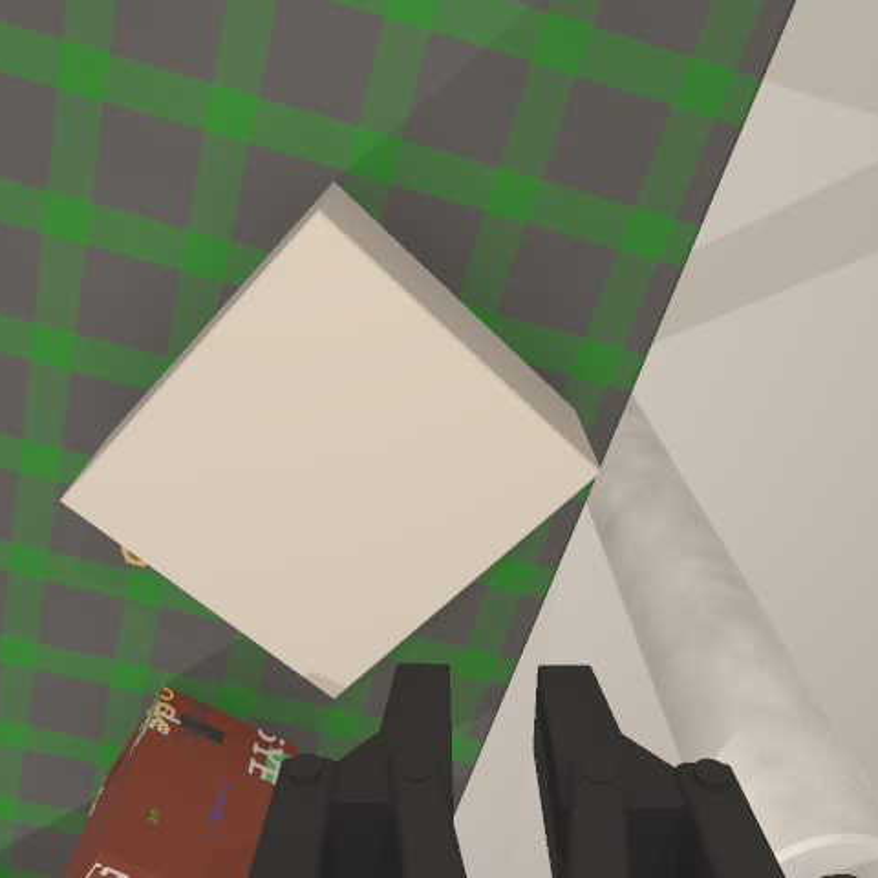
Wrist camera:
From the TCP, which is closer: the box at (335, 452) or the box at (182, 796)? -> The box at (335, 452) is the closer one.
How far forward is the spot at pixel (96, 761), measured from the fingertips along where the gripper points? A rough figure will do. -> I'd say 200 mm.
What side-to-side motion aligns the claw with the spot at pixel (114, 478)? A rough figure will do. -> Around 116 mm to the left.
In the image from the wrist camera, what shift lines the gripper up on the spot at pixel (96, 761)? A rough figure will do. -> I'd say 169 mm to the left and 210 mm down.
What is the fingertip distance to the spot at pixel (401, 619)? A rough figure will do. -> Around 170 mm, I'd say.
